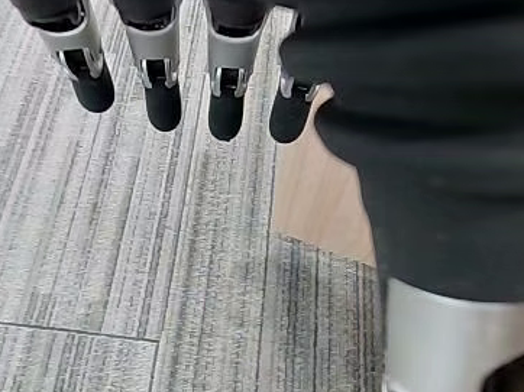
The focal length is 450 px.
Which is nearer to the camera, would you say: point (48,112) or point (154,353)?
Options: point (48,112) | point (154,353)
point (154,353)
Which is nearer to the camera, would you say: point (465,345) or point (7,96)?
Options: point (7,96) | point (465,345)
point (465,345)
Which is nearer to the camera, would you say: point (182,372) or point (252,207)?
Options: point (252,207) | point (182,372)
point (182,372)
